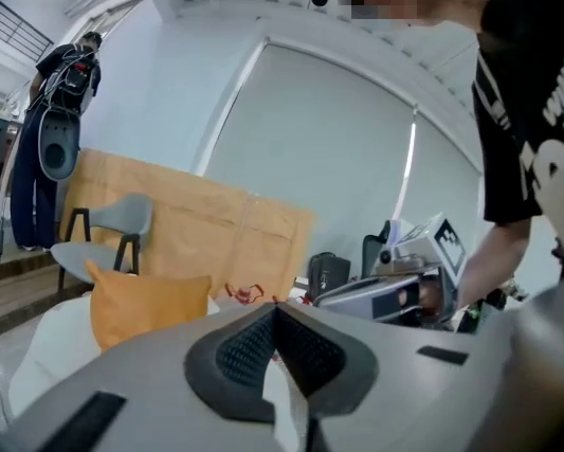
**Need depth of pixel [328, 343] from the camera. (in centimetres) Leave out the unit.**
6.6

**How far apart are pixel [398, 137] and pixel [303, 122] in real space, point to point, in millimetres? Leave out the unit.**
1000

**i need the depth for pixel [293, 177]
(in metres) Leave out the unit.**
1.193

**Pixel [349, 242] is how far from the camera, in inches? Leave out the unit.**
52.0

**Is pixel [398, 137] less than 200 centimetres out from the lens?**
Yes

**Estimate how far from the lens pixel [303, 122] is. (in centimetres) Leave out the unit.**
115.2

